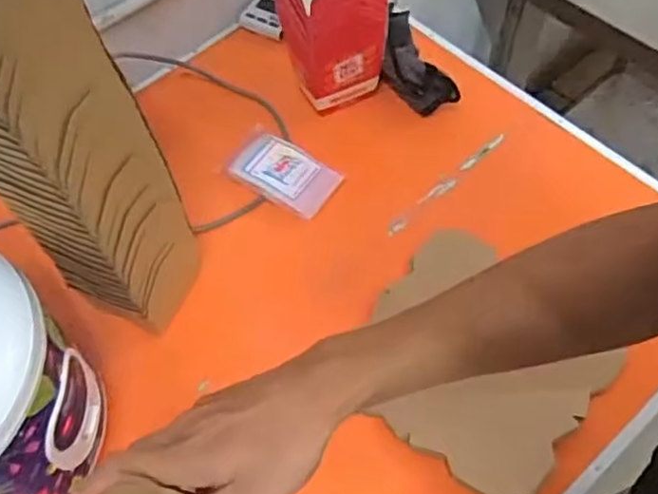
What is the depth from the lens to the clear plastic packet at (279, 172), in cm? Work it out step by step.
Opposite edges: (242, 148), (327, 201)
Physical span across the view ≈ 12.6 cm
Span in the image = √((327 - 242)² + (201 - 148)²) = 100 px
Focal length ≈ 670 px
Distance = focal length · physical span / span in the image = 670 · 12.6 / 100 = 84.4 cm
